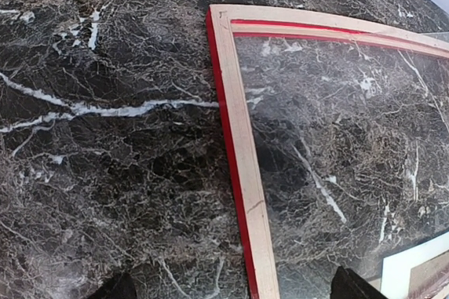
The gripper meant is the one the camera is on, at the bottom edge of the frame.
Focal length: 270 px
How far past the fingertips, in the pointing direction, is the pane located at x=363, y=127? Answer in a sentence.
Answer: Looking down the gripper's axis, the fingertips are behind the pane located at x=363, y=127 by 166 millimetres.
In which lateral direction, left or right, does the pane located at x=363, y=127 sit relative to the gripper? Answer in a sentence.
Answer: The lateral correction needed for the pane located at x=363, y=127 is to the right.
